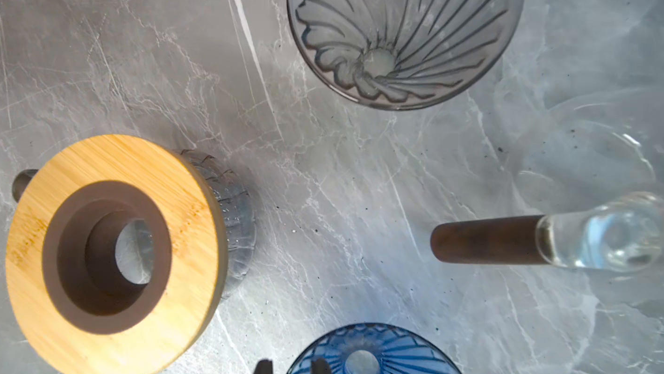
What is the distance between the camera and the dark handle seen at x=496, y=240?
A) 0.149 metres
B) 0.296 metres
A) 0.149 metres
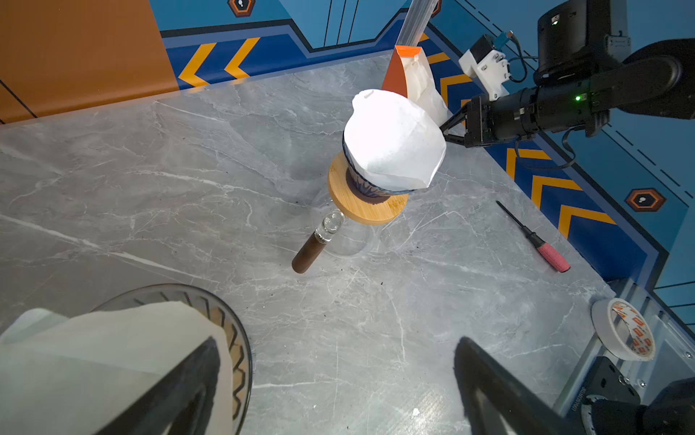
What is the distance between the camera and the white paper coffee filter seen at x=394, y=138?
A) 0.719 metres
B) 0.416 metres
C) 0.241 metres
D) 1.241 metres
C) 0.241 metres
